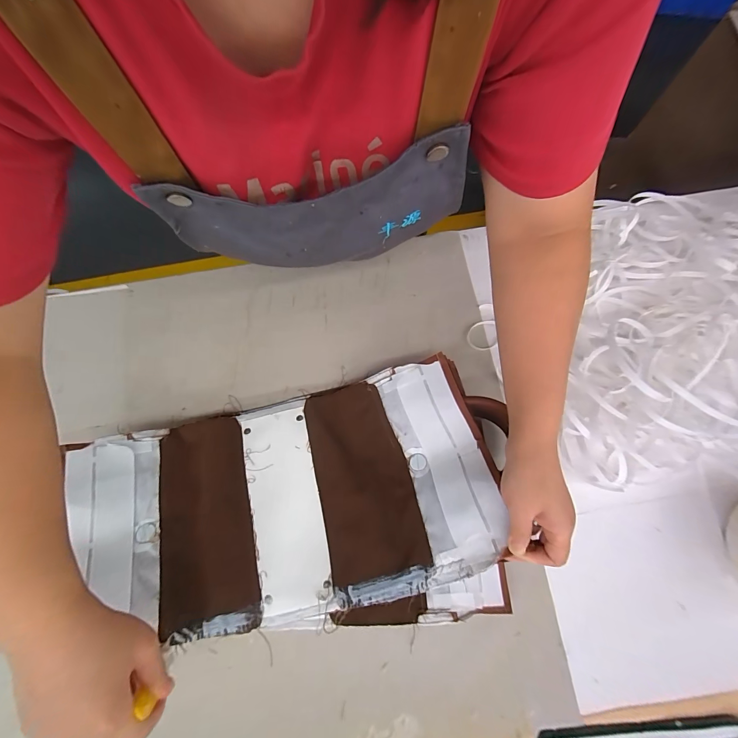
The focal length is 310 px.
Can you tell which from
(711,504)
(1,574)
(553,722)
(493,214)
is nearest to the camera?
(1,574)

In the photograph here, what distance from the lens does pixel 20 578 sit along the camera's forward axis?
0.677 ft

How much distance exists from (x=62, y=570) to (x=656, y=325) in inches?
28.62

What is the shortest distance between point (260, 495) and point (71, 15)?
414 millimetres

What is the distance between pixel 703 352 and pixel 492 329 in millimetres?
265

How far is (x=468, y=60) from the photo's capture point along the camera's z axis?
163mm

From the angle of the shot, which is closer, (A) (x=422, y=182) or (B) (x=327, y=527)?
(A) (x=422, y=182)

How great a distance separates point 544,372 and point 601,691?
38.4 cm

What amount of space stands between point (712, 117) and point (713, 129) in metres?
0.03

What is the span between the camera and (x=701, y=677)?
339 mm

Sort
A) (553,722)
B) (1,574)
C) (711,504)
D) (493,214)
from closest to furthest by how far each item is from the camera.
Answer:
1. (1,574)
2. (493,214)
3. (553,722)
4. (711,504)

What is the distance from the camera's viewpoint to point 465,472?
13.80 inches

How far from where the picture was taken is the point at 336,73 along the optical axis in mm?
172

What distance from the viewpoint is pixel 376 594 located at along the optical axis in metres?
0.34

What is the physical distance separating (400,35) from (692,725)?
0.68m

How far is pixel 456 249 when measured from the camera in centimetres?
52.1

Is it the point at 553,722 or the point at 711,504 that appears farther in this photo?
the point at 711,504

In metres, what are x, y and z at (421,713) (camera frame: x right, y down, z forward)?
(0.060, 0.393, 0.360)

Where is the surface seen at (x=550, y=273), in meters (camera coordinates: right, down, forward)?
(0.157, -0.083, 0.272)

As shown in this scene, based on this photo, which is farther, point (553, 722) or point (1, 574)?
point (553, 722)

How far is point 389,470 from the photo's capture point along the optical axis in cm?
38.9

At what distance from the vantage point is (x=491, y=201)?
0.947 feet

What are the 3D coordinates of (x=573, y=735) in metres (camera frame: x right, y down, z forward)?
(0.227, 0.406, 0.349)
